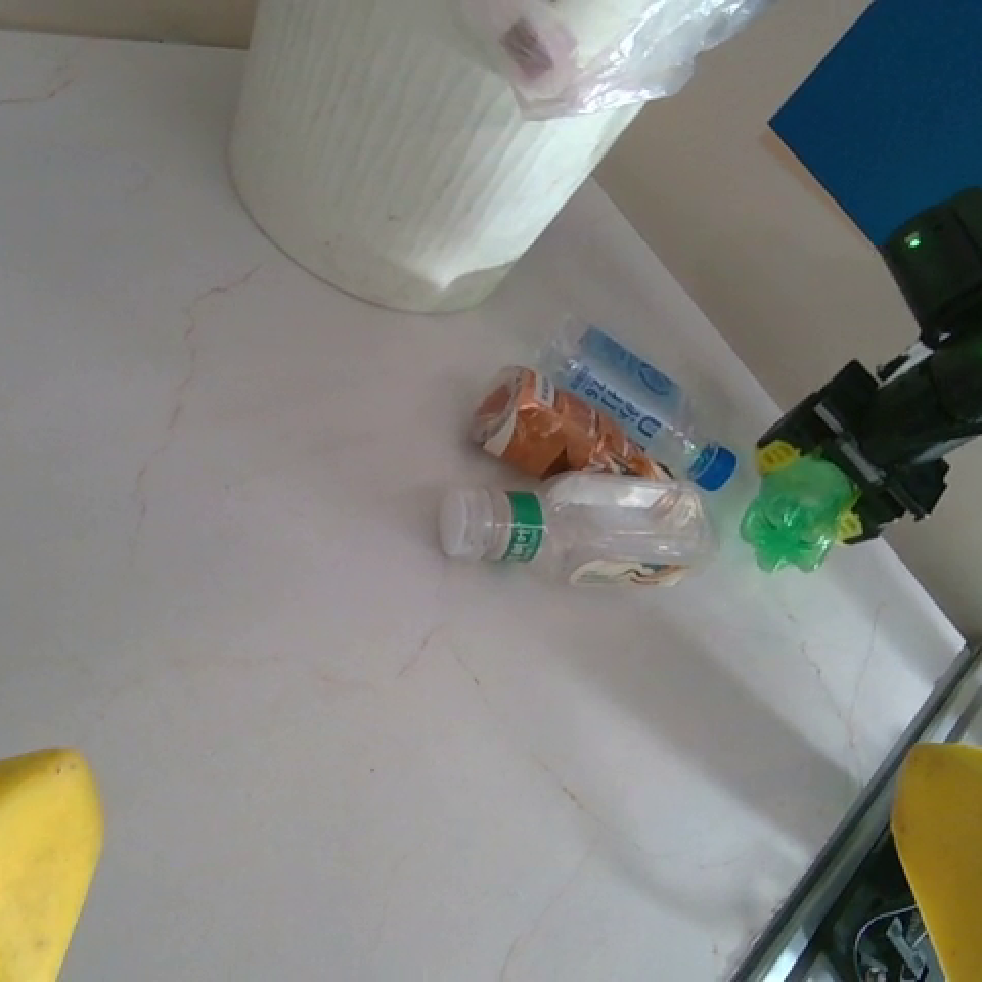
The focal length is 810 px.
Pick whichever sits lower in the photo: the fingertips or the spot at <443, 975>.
the spot at <443, 975>

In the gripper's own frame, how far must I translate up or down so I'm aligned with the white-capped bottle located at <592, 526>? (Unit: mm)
147 mm down

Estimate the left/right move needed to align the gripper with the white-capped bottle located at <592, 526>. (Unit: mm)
59 mm right

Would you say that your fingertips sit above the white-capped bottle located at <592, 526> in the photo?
no

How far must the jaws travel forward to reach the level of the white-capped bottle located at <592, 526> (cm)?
33.8 cm

